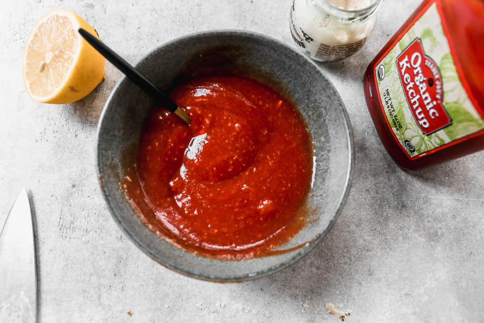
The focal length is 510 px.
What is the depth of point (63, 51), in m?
0.30
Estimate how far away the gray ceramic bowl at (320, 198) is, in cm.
27.4
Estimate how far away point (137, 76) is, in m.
0.26
